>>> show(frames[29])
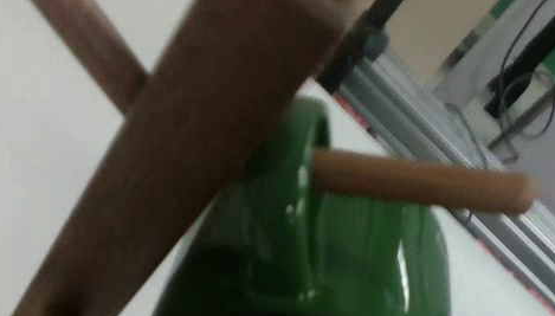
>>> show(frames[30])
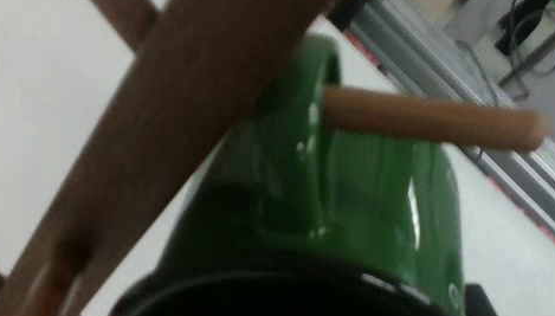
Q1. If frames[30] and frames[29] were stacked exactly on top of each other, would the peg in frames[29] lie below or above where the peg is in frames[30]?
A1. below

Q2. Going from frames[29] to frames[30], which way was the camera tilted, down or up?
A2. down

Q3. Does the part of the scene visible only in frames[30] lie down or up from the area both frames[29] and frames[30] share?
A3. down

